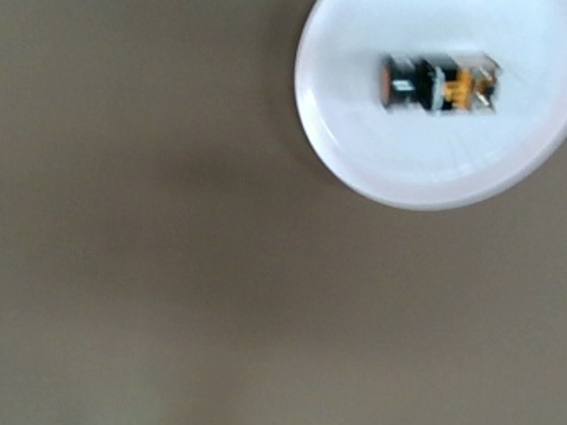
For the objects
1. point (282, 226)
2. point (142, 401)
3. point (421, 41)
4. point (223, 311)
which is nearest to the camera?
point (421, 41)

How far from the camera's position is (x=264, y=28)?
1.335ft

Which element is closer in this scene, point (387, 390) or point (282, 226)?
point (282, 226)

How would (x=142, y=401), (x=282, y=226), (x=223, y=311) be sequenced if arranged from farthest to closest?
(x=142, y=401) > (x=223, y=311) > (x=282, y=226)

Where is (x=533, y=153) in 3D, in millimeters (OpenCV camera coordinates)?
(169, -40, 441)

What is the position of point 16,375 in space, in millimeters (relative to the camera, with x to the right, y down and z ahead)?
(-239, 147, 535)

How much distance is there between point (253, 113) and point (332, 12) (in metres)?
0.09

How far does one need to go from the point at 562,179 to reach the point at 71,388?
1.438 ft

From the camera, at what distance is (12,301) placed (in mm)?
497

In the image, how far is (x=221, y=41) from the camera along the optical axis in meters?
0.41

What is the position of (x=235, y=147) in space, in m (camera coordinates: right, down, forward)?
(-0.034, -0.046, 0.444)

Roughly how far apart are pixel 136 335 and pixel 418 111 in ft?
0.95

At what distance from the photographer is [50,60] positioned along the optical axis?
1.340 feet

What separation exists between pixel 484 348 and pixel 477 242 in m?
0.11

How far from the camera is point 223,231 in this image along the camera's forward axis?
18.68 inches

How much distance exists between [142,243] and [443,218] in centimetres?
22.9

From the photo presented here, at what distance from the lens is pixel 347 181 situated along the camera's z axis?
1.455ft

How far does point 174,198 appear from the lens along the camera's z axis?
0.46m

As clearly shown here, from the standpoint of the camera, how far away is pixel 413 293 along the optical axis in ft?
1.66

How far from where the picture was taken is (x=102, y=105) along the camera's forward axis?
425 mm

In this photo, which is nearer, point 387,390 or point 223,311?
point 223,311

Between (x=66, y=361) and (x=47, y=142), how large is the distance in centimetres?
20.5

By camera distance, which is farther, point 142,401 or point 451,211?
point 142,401
